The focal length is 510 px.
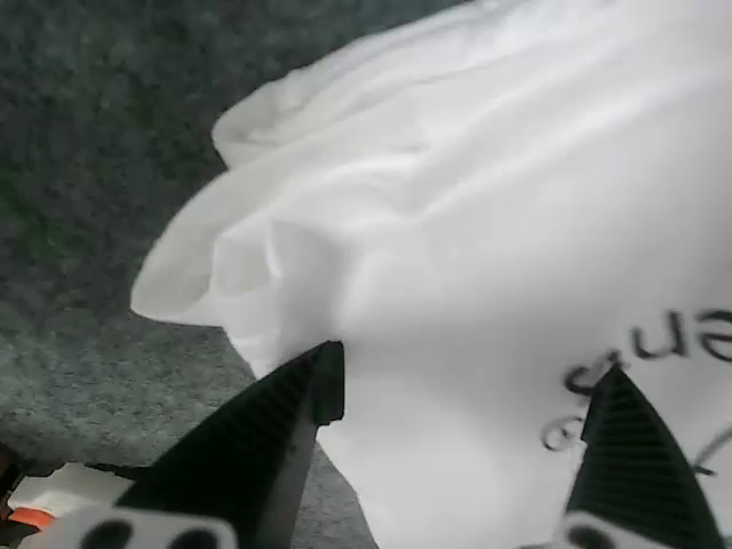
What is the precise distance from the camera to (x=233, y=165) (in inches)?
4.45

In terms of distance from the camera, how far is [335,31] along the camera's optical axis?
95 millimetres

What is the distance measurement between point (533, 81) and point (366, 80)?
3.2cm

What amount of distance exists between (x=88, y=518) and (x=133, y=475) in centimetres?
17.2

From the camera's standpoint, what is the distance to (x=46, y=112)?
0.112 m

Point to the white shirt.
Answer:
(459, 230)

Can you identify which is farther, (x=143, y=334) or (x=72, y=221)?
(x=143, y=334)

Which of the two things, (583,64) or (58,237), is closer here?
(583,64)

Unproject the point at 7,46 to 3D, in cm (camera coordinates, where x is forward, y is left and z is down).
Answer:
(10.3, 7.5, -4.6)

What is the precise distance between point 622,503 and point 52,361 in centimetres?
16.6

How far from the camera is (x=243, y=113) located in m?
0.108

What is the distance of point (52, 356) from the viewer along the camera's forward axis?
6.46 inches

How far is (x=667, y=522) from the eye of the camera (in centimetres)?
7.8

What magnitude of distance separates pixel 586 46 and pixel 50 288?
0.476ft

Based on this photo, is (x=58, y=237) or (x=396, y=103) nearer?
(x=396, y=103)

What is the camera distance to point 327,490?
211 millimetres

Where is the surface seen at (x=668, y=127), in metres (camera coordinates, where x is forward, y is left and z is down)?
(0.102, -0.058, -0.029)

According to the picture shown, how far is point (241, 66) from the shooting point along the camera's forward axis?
102 mm
